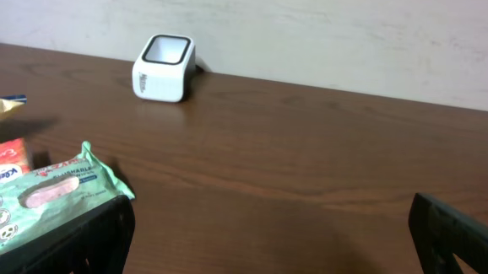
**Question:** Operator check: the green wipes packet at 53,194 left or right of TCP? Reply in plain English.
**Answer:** For alignment with the green wipes packet at 53,194, the direction of travel is left.

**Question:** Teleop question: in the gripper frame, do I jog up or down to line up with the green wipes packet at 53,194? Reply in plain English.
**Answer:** For pointing at the green wipes packet at 53,194, the required vertical shift in the gripper frame is down.

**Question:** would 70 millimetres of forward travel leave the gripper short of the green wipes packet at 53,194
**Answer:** yes

